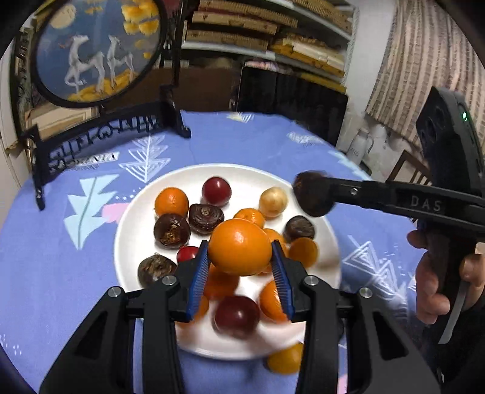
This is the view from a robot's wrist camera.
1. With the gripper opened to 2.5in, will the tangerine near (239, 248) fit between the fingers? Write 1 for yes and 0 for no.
1
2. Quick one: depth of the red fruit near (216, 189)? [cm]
23.9
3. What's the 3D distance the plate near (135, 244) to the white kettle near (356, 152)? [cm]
154.8
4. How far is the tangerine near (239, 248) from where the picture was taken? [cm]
10.0
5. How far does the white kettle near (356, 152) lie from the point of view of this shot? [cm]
124.3
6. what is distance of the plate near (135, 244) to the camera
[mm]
176
